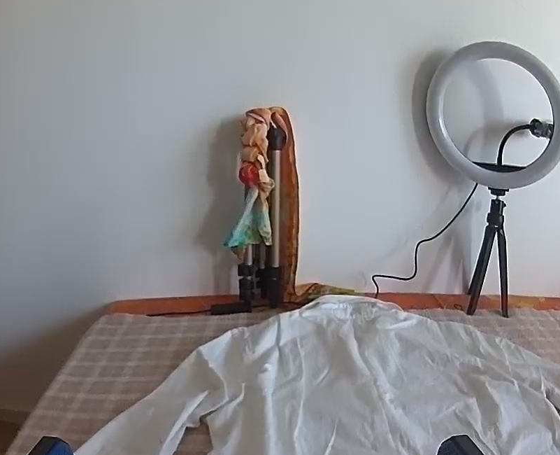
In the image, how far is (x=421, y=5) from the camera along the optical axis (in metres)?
0.65

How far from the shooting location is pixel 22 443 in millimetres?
390

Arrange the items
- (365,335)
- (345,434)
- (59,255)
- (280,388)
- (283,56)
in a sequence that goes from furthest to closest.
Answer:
(59,255)
(283,56)
(365,335)
(280,388)
(345,434)

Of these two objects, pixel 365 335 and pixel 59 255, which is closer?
pixel 365 335

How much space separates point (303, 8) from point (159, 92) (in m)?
0.28

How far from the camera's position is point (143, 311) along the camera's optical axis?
72.9 cm

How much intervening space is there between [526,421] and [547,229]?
49.1cm

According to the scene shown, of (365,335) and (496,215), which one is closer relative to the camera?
(365,335)

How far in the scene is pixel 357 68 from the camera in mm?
685

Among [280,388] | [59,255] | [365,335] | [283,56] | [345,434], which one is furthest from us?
[59,255]

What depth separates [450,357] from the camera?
1.801 ft

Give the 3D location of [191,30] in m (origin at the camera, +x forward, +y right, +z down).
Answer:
(0.662, -0.140, -0.338)

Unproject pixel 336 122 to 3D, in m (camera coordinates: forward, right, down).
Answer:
(0.712, 0.096, -0.179)

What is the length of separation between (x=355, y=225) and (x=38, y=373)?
2.544 ft

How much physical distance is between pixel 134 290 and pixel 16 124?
0.41 m

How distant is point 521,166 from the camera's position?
2.141 ft

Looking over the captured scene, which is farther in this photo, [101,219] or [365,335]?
[101,219]

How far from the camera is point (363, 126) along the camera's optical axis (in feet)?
2.34

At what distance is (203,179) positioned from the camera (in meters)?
0.73

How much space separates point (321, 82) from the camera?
27.26 inches

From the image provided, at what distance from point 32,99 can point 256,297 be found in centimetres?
56.2

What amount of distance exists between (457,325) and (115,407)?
0.53 metres

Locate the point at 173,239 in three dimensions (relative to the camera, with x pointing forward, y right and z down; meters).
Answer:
(0.763, -0.192, 0.018)
